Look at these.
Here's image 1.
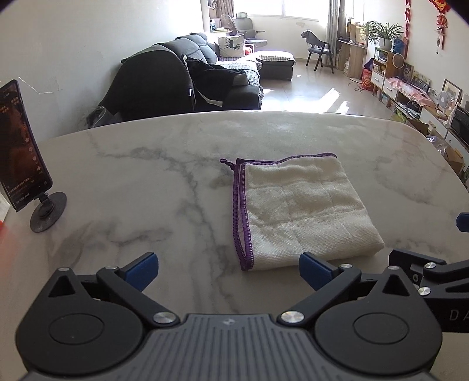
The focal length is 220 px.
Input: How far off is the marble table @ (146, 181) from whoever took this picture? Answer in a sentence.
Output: The image puts the marble table @ (146, 181) at a depth of 0.292 meters.
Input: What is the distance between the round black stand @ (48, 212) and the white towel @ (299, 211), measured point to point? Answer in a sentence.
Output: The 3D distance between the round black stand @ (48, 212) and the white towel @ (299, 211) comes to 0.364 meters.
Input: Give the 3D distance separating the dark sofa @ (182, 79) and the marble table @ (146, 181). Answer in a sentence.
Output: The real-world distance between the dark sofa @ (182, 79) and the marble table @ (146, 181) is approximately 0.818 meters.
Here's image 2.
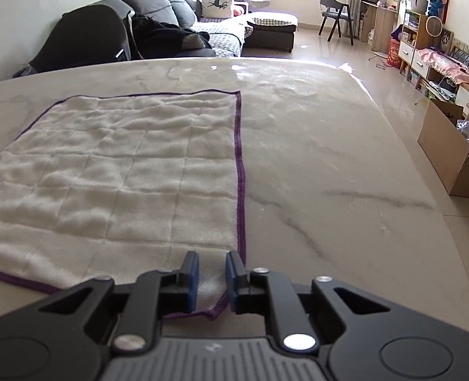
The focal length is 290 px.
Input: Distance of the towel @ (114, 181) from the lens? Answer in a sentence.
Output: Seen from the camera, the towel @ (114, 181) lies at a depth of 0.236 meters.
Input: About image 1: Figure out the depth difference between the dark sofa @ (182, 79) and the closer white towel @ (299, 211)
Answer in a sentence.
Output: How much farther the dark sofa @ (182, 79) is than the white towel @ (299, 211) from the camera: 0.666 meters.
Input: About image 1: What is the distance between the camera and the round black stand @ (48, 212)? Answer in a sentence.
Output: From the look of it, the round black stand @ (48, 212) is 0.260 meters from the camera.
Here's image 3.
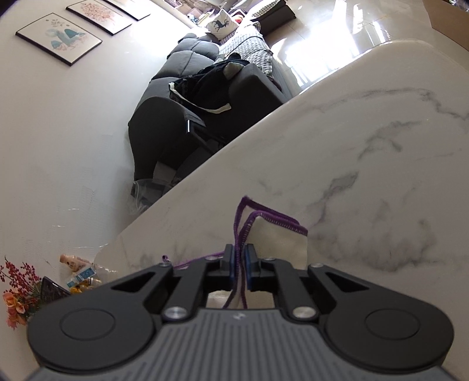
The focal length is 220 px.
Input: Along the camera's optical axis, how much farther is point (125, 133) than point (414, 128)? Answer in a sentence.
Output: The range offset of point (125, 133) beyond point (414, 128) is 1.089 meters.
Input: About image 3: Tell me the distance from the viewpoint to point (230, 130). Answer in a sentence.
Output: From where the picture was taken, point (230, 130) is about 1.081 meters away.
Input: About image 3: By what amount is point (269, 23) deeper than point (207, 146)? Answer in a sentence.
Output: Taking point (207, 146) as the reference, point (269, 23) is farther away by 1.382 meters.
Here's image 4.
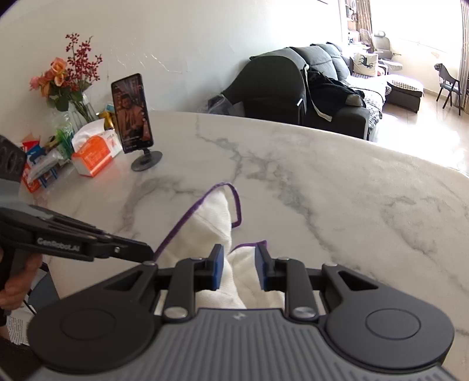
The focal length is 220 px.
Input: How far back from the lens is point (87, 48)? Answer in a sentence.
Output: Seen from the camera, point (87, 48) lies at a depth of 0.465 meters.
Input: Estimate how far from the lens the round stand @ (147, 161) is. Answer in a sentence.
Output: In camera coordinates, the round stand @ (147, 161) has a depth of 0.492 meters.
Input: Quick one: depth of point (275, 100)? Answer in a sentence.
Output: The estimated depth of point (275, 100) from the camera is 1.103 meters.
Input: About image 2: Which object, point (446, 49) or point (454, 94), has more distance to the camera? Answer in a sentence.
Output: Ranking point (446, 49) and point (454, 94) by depth, the farther comes out as point (446, 49).
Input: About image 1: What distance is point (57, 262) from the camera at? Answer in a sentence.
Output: Looking through the camera, point (57, 262) is about 0.206 meters away.
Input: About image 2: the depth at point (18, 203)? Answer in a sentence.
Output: The distance between the lens and point (18, 203) is 0.212 meters.
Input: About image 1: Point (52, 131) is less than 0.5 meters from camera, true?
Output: no
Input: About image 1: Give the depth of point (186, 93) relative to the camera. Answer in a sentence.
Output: The distance between the lens and point (186, 93) is 0.833 meters.
